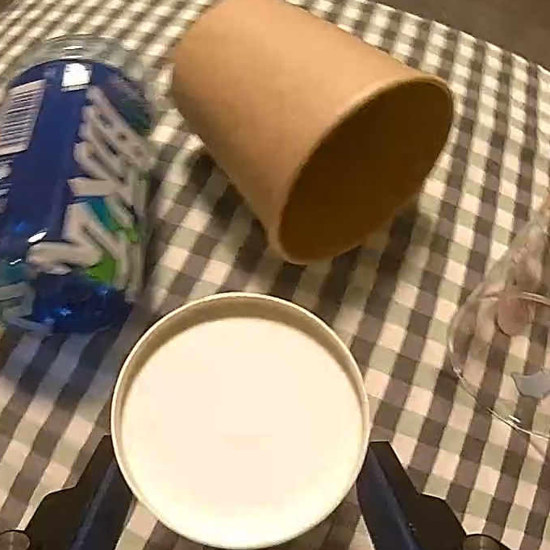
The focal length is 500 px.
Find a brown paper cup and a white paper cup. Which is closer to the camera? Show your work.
Brown paper cup: pixel (365, 144), depth ≈ 19.6 cm
White paper cup: pixel (239, 403), depth ≈ 10.2 cm
Compare the depths: 10.2 < 19.6
Closer: white paper cup
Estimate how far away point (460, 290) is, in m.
0.20
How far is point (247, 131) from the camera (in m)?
0.15
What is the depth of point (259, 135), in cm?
15.0
